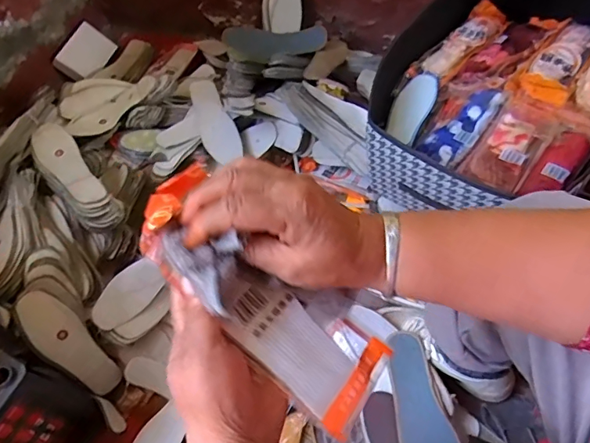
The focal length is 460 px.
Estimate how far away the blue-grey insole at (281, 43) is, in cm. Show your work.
Opposite edges: (221, 40), (327, 37)
Physical size ≈ 25.4 cm
Size in the image = √((327 - 221)² + (40 - 37)²) = 106 px
Depth = focal length × physical size / size in the image = 460 × 25.4 / 106 = 110.2 cm
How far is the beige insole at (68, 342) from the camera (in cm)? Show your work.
Opposite edges: (18, 299), (117, 384)
Physical size ≈ 20.4 cm
Size in the image = √((117 - 18)² + (384 - 299)²) = 130 px
Depth = focal length × physical size / size in the image = 460 × 20.4 / 130 = 72.2 cm
